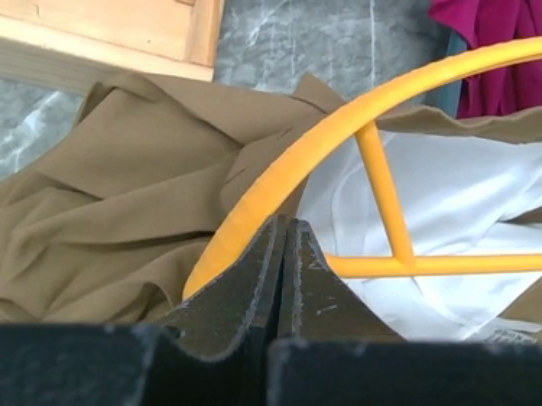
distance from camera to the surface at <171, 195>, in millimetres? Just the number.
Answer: 334
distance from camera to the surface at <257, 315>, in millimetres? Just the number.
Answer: 85
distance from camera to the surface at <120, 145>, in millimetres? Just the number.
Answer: 347
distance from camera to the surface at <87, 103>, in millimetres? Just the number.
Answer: 373
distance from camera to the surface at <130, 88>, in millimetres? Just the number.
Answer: 357
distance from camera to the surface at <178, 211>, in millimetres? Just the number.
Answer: 332
